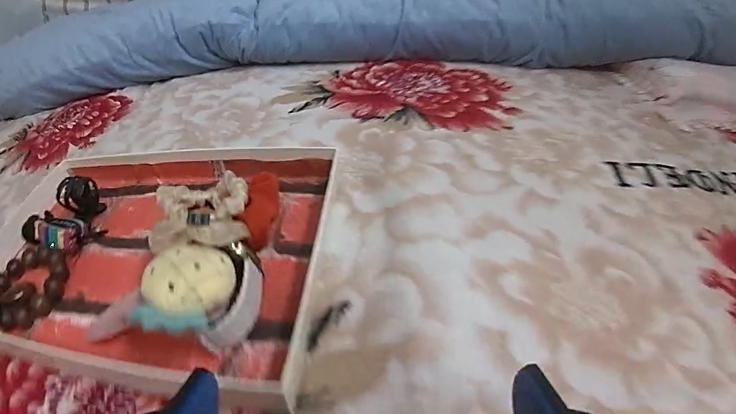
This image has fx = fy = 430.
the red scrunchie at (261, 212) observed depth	305 millimeters.
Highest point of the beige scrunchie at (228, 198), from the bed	65 millimeters.
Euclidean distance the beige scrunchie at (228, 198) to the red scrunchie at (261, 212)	32 millimeters.
